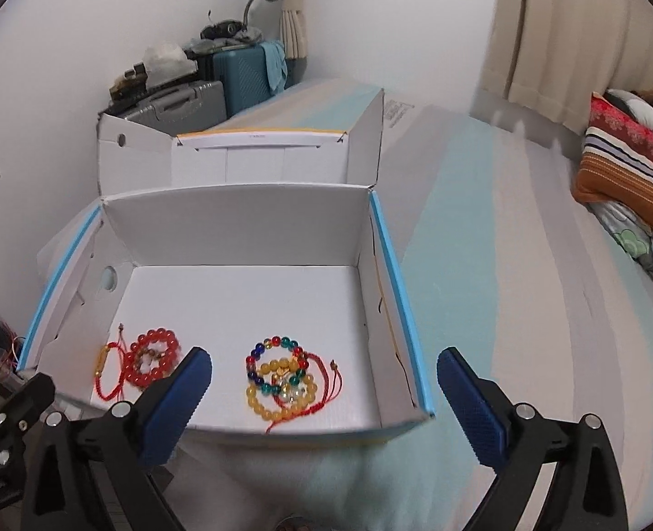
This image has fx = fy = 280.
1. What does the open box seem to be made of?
Cardboard
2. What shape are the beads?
Round
3. hey which is further back, point <507, 328> or point <278, 489>
Point <507, 328>.
4. Camera distance of the white cardboard box at <238, 223>? Answer in cm. No need to be exact. Don't use digits.
Thirty-one centimetres.
5. Please tell me the depth of point <485, 322> as seen from the camera. Answer in cm. No need to be exact. Don't use digits.
Thirty-two centimetres.
6. Of the bed at <502, 296> and point <417, 240>, which is a longer way from the camera?
Point <417, 240>.
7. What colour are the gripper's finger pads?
The gripper's finger pads are dark blue.
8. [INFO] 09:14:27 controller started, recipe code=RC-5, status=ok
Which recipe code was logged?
RC-5
